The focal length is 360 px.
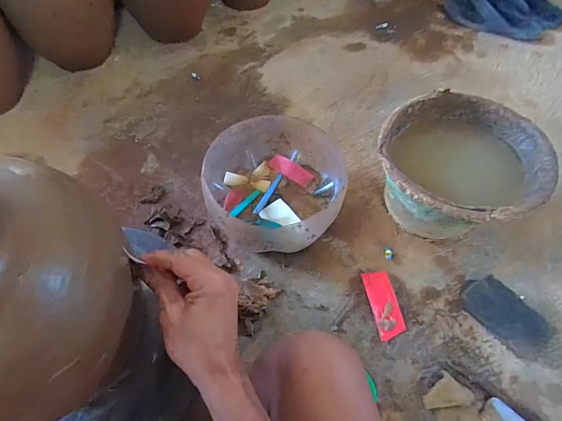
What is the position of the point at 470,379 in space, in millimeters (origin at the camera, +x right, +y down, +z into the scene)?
(283, 253, 552)

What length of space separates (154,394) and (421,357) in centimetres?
39.9

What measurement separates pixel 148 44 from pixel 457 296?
3.122 ft

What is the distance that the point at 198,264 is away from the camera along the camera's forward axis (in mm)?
338

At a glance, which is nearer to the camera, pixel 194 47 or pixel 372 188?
pixel 372 188

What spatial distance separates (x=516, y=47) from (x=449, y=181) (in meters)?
0.575

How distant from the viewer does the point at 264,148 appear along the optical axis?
71.2 centimetres

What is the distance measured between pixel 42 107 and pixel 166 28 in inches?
14.94

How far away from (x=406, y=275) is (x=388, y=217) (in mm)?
118

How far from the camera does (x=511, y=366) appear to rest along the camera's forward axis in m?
0.569

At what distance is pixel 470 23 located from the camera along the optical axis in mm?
1036

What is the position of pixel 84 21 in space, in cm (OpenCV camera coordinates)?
(-45.4, -43.8, 79.5)

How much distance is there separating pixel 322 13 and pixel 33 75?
2.650 feet

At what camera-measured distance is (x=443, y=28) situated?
1037mm

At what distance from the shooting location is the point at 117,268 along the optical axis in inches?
12.79

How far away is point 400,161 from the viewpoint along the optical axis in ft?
2.601

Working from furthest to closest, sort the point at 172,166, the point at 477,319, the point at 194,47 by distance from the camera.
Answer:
the point at 194,47 → the point at 172,166 → the point at 477,319

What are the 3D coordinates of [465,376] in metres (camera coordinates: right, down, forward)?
(0.276, 0.251, 0.554)

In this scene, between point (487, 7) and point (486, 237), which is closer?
point (486, 237)

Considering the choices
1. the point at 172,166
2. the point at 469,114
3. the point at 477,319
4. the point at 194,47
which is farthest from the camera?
the point at 194,47

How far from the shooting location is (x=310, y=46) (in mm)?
953

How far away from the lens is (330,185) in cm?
68.7

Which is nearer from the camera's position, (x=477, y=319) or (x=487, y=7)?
(x=477, y=319)
